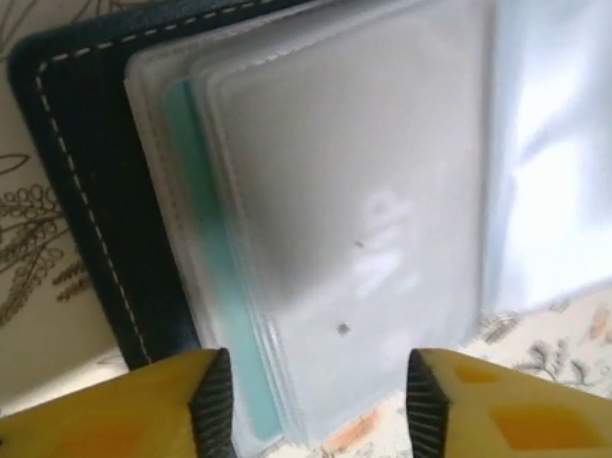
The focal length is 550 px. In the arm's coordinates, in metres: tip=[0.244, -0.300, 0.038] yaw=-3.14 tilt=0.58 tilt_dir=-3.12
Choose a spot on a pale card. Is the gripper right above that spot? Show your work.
Pale card: at (347, 229)
Where the gripper would land: (282, 332)
Error right in the image: about 0.014 m
Error up in the image: about 0.018 m
Image right, in the arm's axes = (cos(yaw), sin(yaw)) = (cos(-3.14), sin(-3.14)) = (-1.000, -0.002)
Image up, in the arm's axes = (-sin(yaw), cos(yaw)) = (0.002, -1.000)
Move = error right * image right + error up * image up = 0.014 * (-1.000, -0.002) + 0.018 * (0.002, -1.000) = (-0.014, -0.018) m
Goal = tip + move = (0.244, -0.300) + (-0.014, -0.018) = (0.230, -0.318) m
Length of the move = sqrt((-0.014)^2 + (-0.018)^2) = 0.023 m
Lined up (within 0.02 m)? 0.023 >= 0.02, so no
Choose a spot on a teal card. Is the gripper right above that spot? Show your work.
Teal card: at (224, 298)
Where the gripper would land: (282, 332)
Error right in the image: about -0.010 m
Error up in the image: about 0.012 m
Image right, in the arm's axes = (cos(yaw), sin(yaw)) = (cos(-3.14), sin(-3.14)) = (-1.000, -0.002)
Image up, in the arm's axes = (-sin(yaw), cos(yaw)) = (0.002, -1.000)
Move = error right * image right + error up * image up = -0.010 * (-1.000, -0.002) + 0.012 * (0.002, -1.000) = (0.010, -0.012) m
Goal = tip + move = (0.244, -0.300) + (0.010, -0.012) = (0.254, -0.312) m
Length of the move = sqrt(0.010^2 + (-0.012)^2) = 0.016 m
Lined up (within 0.02 m)? 0.016 < 0.02, so yes
